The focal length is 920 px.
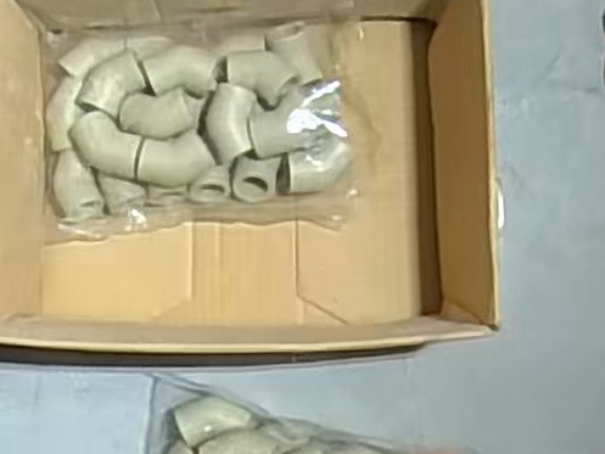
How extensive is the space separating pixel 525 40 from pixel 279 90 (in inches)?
6.85

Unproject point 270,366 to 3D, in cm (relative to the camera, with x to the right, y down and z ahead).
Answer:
(-2.1, 9.4, 61.7)

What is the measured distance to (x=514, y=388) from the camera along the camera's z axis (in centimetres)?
61.2

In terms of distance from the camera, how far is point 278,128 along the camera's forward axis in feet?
1.948

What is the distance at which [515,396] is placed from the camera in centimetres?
61.1

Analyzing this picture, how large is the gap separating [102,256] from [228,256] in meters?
0.085

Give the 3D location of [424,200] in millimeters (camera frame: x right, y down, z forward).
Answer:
(80, -18, 616)

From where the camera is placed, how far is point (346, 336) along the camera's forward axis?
602mm

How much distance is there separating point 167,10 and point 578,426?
0.382 m

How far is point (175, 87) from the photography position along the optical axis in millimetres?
582

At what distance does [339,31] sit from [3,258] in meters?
0.270

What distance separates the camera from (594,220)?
0.619 m

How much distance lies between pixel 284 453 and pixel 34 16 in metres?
0.328

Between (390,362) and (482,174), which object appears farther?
(390,362)

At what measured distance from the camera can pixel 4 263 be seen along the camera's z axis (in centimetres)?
54.6

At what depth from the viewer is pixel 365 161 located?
0.624 m

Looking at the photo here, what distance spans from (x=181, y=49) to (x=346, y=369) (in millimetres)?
238

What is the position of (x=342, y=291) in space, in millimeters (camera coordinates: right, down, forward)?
(27, 43, 616)

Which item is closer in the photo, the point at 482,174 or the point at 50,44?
the point at 482,174

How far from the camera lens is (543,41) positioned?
0.629 metres

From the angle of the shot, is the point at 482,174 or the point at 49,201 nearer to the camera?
the point at 482,174
